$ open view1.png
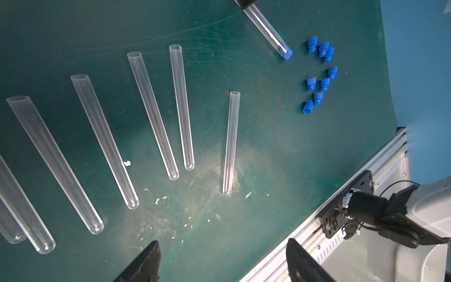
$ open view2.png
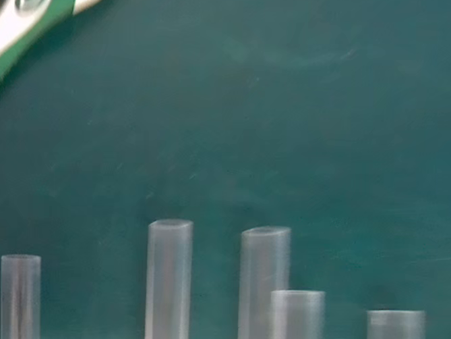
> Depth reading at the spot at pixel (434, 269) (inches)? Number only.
8.5
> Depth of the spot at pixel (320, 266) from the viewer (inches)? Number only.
7.9
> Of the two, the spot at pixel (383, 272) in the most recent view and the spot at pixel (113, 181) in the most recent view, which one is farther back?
spot at pixel (383, 272) in the most recent view
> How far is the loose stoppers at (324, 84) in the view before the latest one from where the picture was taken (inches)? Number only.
12.4
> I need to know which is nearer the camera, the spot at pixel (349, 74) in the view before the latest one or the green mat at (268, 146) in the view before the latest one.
green mat at (268, 146) in the view before the latest one
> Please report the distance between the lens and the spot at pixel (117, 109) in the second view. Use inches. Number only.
7.2
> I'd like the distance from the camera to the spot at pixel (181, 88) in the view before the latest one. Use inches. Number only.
8.3
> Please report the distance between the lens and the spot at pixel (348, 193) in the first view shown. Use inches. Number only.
14.6
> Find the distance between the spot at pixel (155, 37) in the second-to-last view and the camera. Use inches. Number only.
7.6
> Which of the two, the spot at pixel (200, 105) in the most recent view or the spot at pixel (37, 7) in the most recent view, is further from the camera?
spot at pixel (200, 105) in the most recent view
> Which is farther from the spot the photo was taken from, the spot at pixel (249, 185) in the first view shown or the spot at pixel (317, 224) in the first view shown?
spot at pixel (317, 224) in the first view shown
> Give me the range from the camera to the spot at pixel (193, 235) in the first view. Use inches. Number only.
9.5
